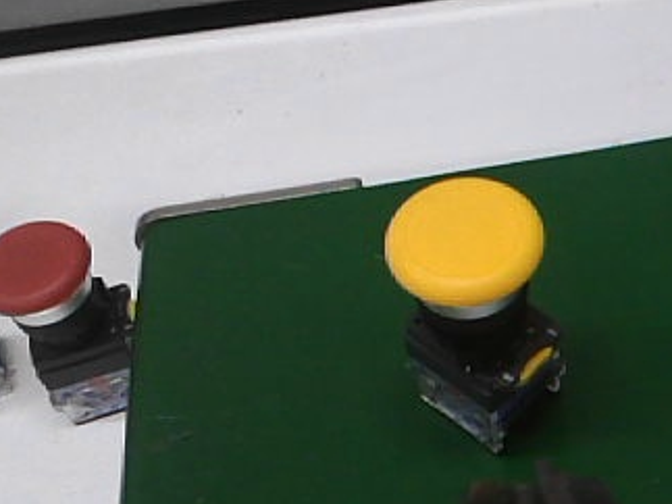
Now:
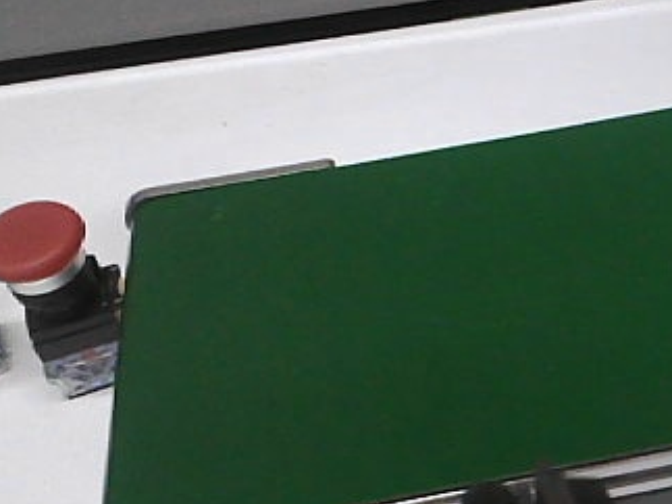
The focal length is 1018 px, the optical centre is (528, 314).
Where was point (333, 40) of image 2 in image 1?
[353, 14]
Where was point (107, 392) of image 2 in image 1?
[118, 422]
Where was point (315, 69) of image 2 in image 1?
[335, 48]
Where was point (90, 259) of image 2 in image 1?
[97, 282]
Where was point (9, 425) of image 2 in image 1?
[13, 451]
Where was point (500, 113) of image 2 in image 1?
[535, 104]
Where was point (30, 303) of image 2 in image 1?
[33, 332]
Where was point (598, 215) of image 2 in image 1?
[650, 252]
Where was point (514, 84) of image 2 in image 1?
[550, 70]
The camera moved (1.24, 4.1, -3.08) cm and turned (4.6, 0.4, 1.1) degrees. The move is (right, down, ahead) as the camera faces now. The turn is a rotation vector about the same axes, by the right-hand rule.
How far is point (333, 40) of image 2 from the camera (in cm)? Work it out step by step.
Match in image 1: (353, 14)
Lens distortion: small
Without the rotation = (353, 14) rotated by (-4.6, -0.4, -1.1) degrees = (344, 104)
Shift in y = 104 - 40 = 64 px
Pixels from centre = 104 - 314 = -210 px
Depth = (focal length * move down - pixels from centre * move ahead) / shift = (1018 * 4.1 - (-210) * (-3.08)) / 64 = (4173.8 - 646.8) / 64 = 3527 / 64 = 55.1 cm
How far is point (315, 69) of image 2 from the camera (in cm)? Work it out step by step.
Match in image 1: (335, 48)
Lens distortion: small
Without the rotation = (335, 48) rotated by (-4.6, -0.4, -1.1) degrees = (327, 137)
Shift in y = 137 - 69 = 68 px
Pixels from centre = 137 - 314 = -177 px
Depth = (focal length * move down - pixels from centre * move ahead) / shift = (1018 * 4.1 - (-177) * (-3.08)) / 68 = (4173.8 - 545.16) / 68 = 3628.64 / 68 = 53.4 cm
